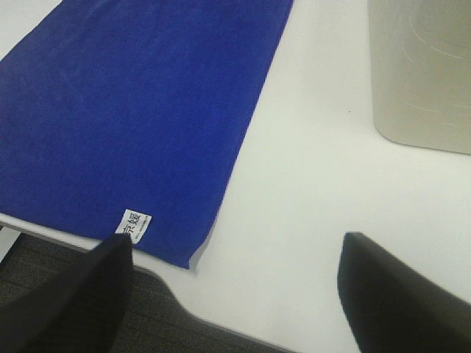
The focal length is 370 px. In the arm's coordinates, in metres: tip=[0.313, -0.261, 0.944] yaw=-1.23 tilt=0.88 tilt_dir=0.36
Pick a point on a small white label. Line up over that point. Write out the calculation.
Small white label: at (135, 222)
Where the gripper would land: (236, 326)
Error right in the picture ≈ -0.096 m
Error up in the picture ≈ 0.091 m
Picture right, in the arm's axes = (cos(yaw), sin(yaw)) = (cos(-1.23), sin(-1.23)) = (0.334, -0.942)
Picture up, in the arm's axes = (-sin(yaw), cos(yaw)) = (0.942, 0.334)
Move = error right * picture right + error up * picture up = -0.096 * (0.334, -0.942) + 0.091 * (0.942, 0.334) = (0.054, 0.121) m
Target = tip + move = (0.313, -0.261) + (0.054, 0.121) = (0.367, -0.140) m
Length of the move = sqrt(0.054^2 + 0.121^2) = 0.133 m
Lined up to begin with (within 0.02 m)? 0.133 >= 0.02, so no
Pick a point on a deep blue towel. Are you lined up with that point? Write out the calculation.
Deep blue towel: at (129, 95)
Where the gripper would land: (236, 326)
Error right in the picture ≈ -0.124 m
Error up in the picture ≈ 0.254 m
Picture right, in the arm's axes = (cos(yaw), sin(yaw)) = (cos(-1.23), sin(-1.23)) = (0.334, -0.942)
Picture up, in the arm's axes = (-sin(yaw), cos(yaw)) = (0.942, 0.334)
Move = error right * picture right + error up * picture up = -0.124 * (0.334, -0.942) + 0.254 * (0.942, 0.334) = (0.198, 0.202) m
Target = tip + move = (0.313, -0.261) + (0.198, 0.202) = (0.511, -0.059) m
Length of the move = sqrt(0.198^2 + 0.202^2) = 0.283 m
Lined up (within 0.02 m)? 0.283 >= 0.02, so no
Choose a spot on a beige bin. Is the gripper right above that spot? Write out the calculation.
Beige bin: at (419, 37)
Where the gripper would land: (236, 326)
Error right in the picture ≈ 0.161 m
Error up in the picture ≈ 0.220 m
Picture right, in the arm's axes = (cos(yaw), sin(yaw)) = (cos(-1.23), sin(-1.23)) = (0.334, -0.942)
Picture up, in the arm's axes = (-sin(yaw), cos(yaw)) = (0.942, 0.334)
Move = error right * picture right + error up * picture up = 0.161 * (0.334, -0.942) + 0.220 * (0.942, 0.334) = (0.261, -0.078) m
Target = tip + move = (0.313, -0.261) + (0.261, -0.078) = (0.574, -0.339) m
Length of the move = sqrt(0.261^2 + (-0.078)^2) = 0.272 m
Lined up (within 0.02 m)? 0.272 >= 0.02, so no
